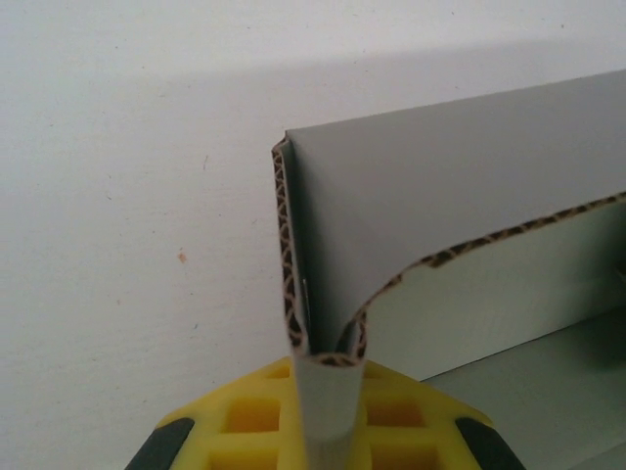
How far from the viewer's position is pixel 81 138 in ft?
0.449

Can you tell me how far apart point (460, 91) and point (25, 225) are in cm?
18.0

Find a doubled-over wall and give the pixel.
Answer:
(329,324)

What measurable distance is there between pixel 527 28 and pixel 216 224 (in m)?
0.183

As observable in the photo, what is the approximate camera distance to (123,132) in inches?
5.52

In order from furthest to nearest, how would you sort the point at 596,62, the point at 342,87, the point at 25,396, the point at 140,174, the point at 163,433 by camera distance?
the point at 596,62 > the point at 342,87 > the point at 140,174 > the point at 25,396 > the point at 163,433

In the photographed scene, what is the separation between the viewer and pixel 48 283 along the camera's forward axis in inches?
4.84

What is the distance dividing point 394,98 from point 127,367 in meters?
0.145

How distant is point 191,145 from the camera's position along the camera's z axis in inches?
5.65

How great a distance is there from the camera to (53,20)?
147 millimetres

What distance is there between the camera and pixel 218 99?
0.151m

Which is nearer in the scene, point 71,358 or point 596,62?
point 71,358

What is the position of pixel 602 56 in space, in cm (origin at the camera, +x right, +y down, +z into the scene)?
(15.0, -9.2, 19.6)

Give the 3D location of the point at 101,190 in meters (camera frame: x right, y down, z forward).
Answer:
(-0.073, -0.016, 0.133)

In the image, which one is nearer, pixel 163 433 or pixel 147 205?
pixel 163 433

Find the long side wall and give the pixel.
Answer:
(461, 186)

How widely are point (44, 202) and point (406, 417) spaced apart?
0.131 m

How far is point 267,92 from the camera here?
0.155m

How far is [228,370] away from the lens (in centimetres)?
12.6
